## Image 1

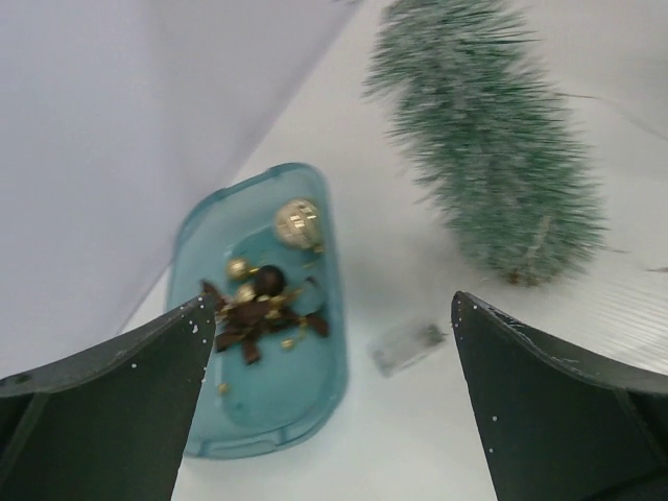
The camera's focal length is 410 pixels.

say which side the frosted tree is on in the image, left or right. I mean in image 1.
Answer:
right
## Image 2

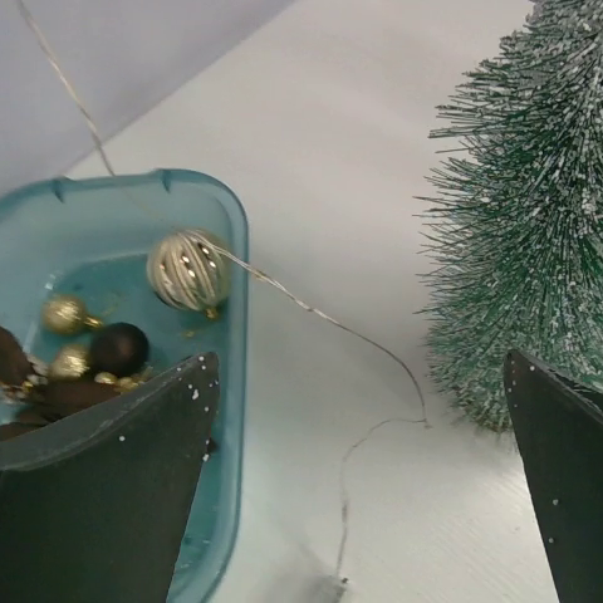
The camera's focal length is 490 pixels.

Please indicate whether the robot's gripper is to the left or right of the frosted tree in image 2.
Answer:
left
